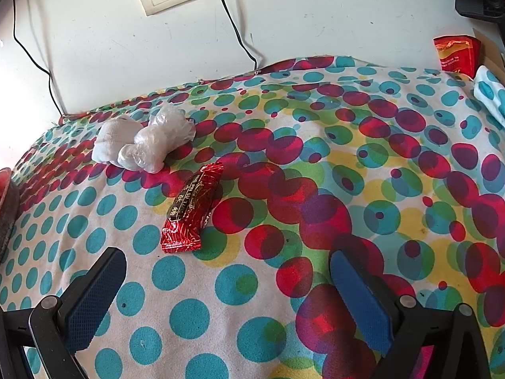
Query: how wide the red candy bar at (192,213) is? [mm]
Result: 25 mm
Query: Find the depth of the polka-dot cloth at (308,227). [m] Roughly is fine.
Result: 0.13 m
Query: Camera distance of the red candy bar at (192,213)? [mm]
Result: 151 mm
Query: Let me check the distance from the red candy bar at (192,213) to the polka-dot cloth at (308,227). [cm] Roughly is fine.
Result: 7 cm
